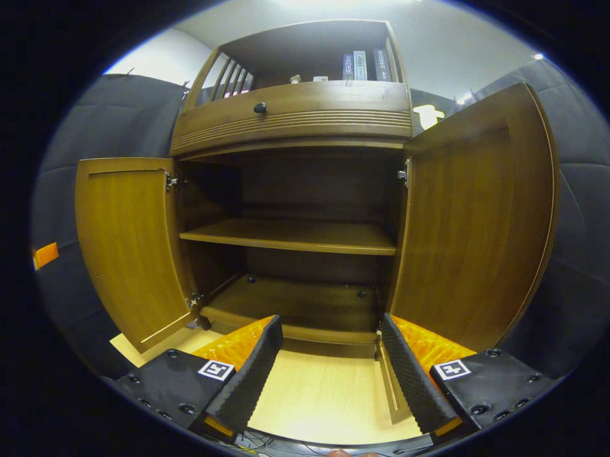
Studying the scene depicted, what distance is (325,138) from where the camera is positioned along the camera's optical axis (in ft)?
1.131

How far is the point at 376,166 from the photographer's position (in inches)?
26.52

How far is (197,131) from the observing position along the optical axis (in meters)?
0.404

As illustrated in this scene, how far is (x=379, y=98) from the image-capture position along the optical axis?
0.290 m

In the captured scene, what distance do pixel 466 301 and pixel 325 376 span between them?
48.6 cm

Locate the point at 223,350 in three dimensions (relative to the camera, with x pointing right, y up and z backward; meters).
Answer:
(-0.050, -0.077, -0.090)

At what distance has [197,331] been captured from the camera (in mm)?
578

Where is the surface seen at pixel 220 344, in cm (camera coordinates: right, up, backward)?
(-5.4, -7.7, -9.6)

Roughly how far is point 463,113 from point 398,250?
0.959 ft

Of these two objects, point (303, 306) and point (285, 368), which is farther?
point (303, 306)

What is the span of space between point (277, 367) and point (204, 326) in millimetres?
315

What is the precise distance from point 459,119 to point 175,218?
650 millimetres

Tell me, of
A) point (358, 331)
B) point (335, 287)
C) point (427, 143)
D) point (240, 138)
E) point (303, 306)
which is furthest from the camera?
point (335, 287)

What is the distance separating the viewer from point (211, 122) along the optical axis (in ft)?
1.271

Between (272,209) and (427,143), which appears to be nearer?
(427,143)

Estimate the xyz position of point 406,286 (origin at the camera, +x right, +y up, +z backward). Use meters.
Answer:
(0.171, -0.114, -0.305)

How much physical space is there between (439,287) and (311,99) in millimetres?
415

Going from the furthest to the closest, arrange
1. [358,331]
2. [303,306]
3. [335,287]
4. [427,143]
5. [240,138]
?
[335,287] → [303,306] → [358,331] → [240,138] → [427,143]

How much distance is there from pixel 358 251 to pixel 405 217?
0.117 m

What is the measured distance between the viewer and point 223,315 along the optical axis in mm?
559

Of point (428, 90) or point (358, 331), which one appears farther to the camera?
point (428, 90)

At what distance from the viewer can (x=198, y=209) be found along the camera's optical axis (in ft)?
1.954

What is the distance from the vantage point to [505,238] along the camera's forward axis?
3.57 inches
